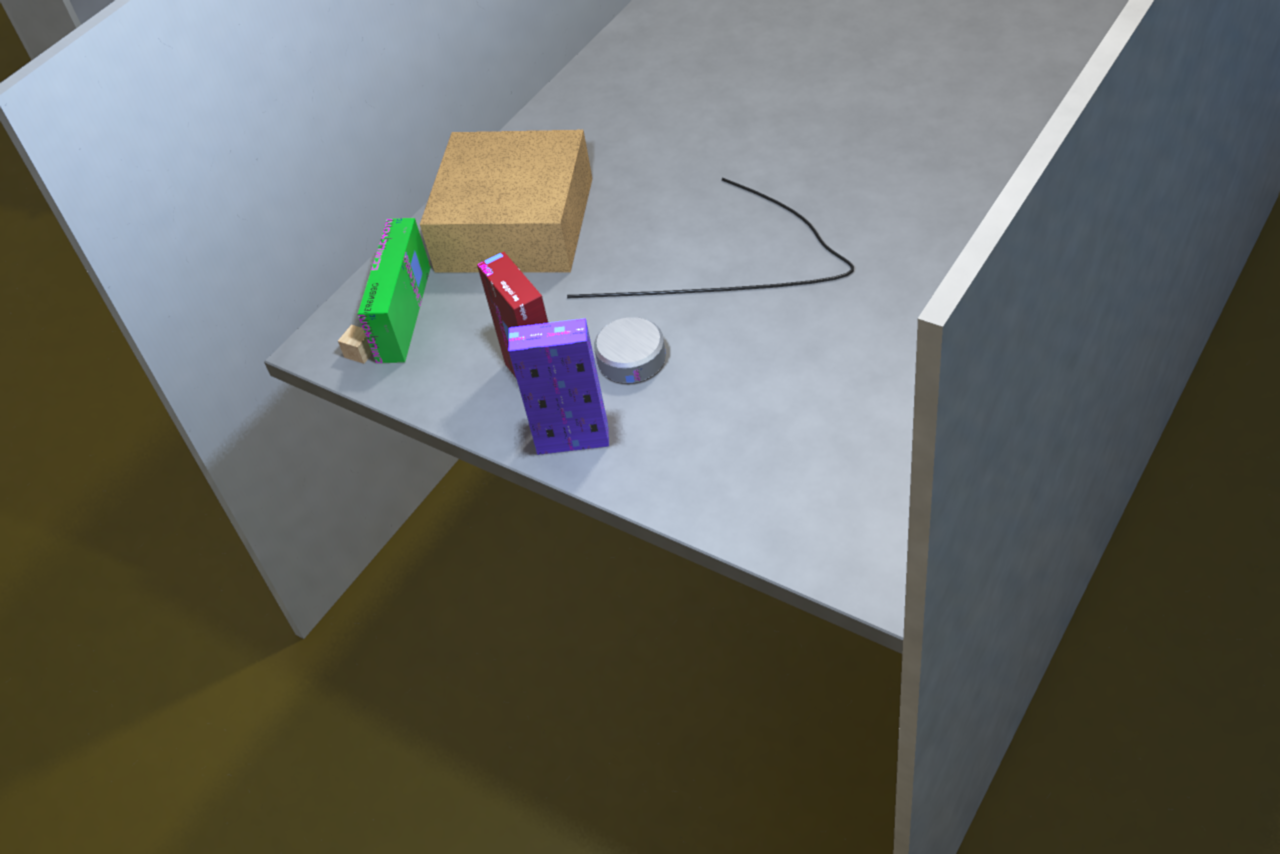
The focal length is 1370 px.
[request] Tell me the distance from the viewpoint to the box at pixel (394, 291).
A. 15.31 metres
B. 7.33 metres
C. 3.51 metres
D. 1.68 metres
[reply] D
[request] camera to the block at pixel (355, 345) distance pls
A. 1.71 metres
B. 3.51 metres
[reply] A
[request] Need the farther of the spot at pixel (609, 779) and the spot at pixel (468, 179) from the camera.
A. the spot at pixel (609, 779)
B. the spot at pixel (468, 179)
[reply] A
[request] Camera-to-can at pixel (630, 350) range?
A. 0.85 metres
B. 1.64 metres
[reply] B
